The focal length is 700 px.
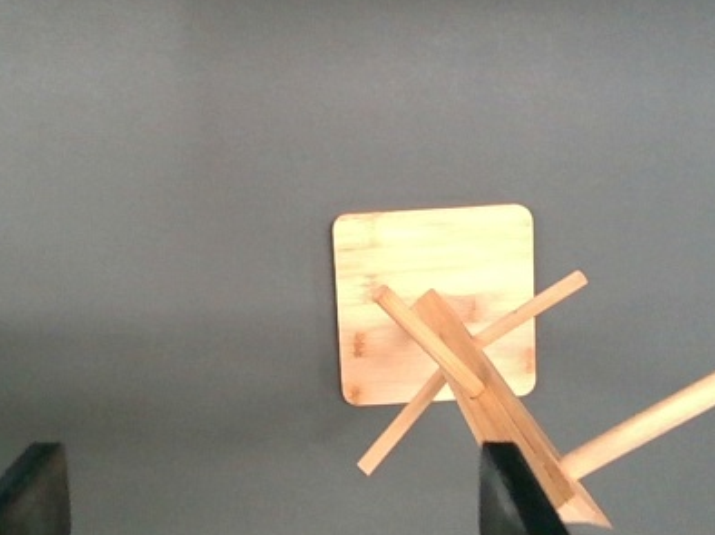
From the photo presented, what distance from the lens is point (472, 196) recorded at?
57.7 cm

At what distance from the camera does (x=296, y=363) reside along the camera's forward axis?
0.59 m

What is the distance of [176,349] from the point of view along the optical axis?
58.5 centimetres

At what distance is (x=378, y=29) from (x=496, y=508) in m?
0.47

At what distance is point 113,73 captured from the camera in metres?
0.54

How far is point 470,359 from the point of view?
0.40 metres

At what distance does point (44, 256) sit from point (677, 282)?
20.66 inches

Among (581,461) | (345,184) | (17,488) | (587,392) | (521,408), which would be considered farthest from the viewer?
(587,392)

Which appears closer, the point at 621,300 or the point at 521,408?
the point at 521,408

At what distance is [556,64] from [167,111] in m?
0.31

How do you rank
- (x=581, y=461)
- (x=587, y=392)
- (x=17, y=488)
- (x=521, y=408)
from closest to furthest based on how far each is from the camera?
(x=17, y=488) → (x=581, y=461) → (x=521, y=408) → (x=587, y=392)

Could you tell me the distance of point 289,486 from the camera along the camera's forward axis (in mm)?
612

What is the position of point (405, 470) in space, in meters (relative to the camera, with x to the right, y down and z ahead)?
(0.040, 0.173, 0.616)

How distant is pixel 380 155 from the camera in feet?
1.86

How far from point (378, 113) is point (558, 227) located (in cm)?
17.4

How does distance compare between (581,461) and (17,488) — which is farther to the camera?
(581,461)

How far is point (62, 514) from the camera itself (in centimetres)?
14.9

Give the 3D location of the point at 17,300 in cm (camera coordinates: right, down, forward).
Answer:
(-28.4, 2.8, 56.9)

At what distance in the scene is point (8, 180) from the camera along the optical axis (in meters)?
0.55

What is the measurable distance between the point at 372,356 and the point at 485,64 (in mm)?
253

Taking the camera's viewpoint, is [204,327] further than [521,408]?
Yes

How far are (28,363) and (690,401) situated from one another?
0.51 meters

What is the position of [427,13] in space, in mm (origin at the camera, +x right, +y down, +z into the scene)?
(55, -202, 549)
